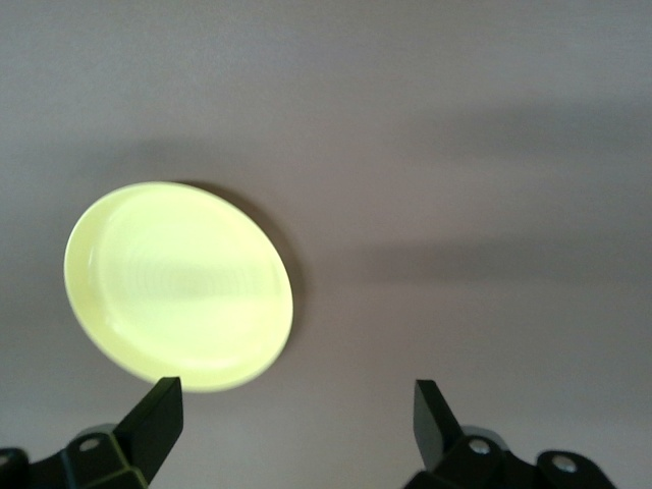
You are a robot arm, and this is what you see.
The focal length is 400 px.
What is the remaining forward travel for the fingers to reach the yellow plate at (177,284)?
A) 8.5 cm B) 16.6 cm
B)
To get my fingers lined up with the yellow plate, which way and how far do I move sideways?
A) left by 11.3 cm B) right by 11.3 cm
A)
